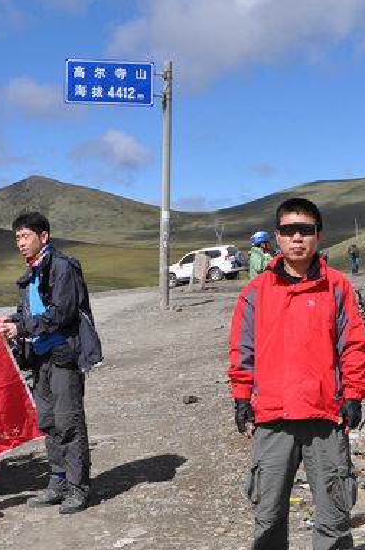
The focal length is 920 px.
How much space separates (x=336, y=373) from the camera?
469 centimetres

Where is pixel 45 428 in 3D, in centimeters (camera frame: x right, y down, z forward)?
(-101, 113, 673)

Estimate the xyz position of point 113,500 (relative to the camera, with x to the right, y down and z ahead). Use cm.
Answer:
(-52, 170, 691)

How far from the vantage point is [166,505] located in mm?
6691

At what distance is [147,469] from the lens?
25.7 feet

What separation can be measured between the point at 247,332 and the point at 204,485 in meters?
2.73

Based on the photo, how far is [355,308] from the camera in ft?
15.5

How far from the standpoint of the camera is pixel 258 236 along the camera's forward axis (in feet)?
45.5

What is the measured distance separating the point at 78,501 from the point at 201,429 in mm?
2930

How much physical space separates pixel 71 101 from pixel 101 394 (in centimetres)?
1210

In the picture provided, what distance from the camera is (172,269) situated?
41571 millimetres

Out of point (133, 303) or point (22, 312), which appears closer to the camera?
point (22, 312)

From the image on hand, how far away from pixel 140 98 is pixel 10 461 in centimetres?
1509

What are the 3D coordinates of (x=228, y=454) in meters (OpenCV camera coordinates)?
(0.42, 1.62, 8.26)

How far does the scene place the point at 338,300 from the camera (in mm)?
4688

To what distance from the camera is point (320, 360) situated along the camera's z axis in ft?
15.2

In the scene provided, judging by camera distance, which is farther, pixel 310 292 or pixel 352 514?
pixel 352 514

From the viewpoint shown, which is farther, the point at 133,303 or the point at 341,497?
the point at 133,303

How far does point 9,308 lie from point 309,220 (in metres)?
23.0

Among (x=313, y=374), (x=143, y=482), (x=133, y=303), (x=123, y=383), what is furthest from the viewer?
(x=133, y=303)

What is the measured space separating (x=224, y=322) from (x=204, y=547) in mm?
13162

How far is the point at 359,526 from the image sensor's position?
6.26m

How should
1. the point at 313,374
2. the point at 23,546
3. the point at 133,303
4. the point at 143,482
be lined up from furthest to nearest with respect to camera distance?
the point at 133,303
the point at 143,482
the point at 23,546
the point at 313,374
